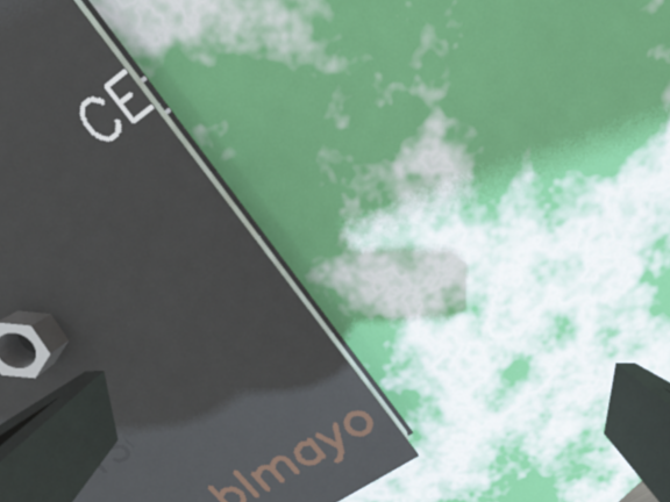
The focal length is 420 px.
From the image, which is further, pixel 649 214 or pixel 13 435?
pixel 649 214

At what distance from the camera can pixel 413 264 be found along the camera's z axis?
0.13 m

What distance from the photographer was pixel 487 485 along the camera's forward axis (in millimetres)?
152

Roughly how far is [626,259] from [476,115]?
0.07 m

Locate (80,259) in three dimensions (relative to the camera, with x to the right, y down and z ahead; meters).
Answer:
(-0.071, 0.002, 0.119)

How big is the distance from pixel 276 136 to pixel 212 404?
3.33 inches

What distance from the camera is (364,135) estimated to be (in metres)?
0.12

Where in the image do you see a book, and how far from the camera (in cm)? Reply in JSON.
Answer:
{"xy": [150, 291], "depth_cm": 12.1}

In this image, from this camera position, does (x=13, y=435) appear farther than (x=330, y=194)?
No

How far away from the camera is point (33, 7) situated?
0.10 metres

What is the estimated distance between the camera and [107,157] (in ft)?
0.37

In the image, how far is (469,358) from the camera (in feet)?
0.46

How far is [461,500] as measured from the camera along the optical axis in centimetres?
15.4

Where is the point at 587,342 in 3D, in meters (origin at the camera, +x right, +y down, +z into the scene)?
(0.085, 0.031, 0.138)

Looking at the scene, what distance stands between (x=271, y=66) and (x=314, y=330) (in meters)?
0.08

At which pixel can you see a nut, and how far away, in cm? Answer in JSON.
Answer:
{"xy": [15, 352], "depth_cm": 12.2}

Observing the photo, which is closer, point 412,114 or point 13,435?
point 13,435

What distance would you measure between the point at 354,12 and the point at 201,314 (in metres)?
0.10

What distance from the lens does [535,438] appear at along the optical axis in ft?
0.48
